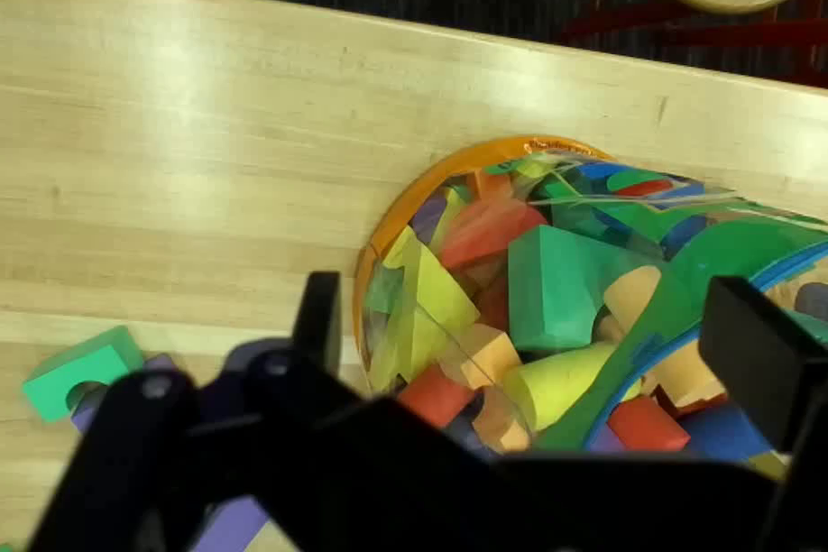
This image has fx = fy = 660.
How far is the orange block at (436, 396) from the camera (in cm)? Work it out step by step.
Actual span: about 3.7 cm
Edge pixels: (413, 379), (457, 412)
Span in the image = sqrt((457 - 413)^2 + (412 - 379)^2) = 55 px
Depth = focal length * actual span / span in the image = 660 * 3.7 / 55 = 44.4 cm
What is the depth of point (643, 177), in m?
0.403
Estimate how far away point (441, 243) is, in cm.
48.7
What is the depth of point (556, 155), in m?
0.488
